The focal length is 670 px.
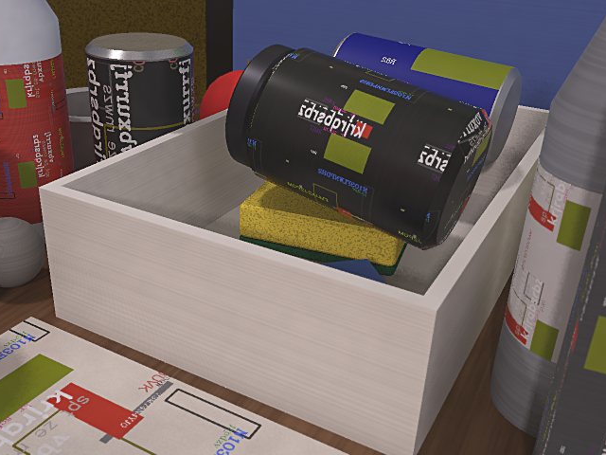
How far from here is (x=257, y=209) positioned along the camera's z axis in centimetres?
41.6

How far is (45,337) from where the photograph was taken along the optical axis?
13.32 inches

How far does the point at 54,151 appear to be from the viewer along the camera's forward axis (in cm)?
41.2

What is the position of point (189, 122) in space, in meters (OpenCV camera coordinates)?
(-0.072, -0.067, 0.426)

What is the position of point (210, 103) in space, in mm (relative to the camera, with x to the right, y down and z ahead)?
(-75, -100, 540)

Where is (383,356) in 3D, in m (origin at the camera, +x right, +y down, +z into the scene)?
(0.031, 0.050, 0.262)

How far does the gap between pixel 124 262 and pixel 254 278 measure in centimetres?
7.3

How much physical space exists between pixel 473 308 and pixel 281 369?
0.322ft

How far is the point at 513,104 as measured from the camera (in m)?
0.449

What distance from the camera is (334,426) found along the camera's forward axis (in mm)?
288

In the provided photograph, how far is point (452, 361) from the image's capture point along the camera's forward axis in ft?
0.995

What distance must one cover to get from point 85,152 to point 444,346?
34.2cm

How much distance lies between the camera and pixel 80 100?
0.577 metres

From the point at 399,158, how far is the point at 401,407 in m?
0.129

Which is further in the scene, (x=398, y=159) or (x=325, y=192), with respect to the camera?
(x=325, y=192)

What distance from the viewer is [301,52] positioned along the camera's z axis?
382 millimetres

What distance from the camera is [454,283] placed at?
0.262 metres

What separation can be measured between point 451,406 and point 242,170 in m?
0.238

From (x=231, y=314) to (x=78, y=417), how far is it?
3.15 inches
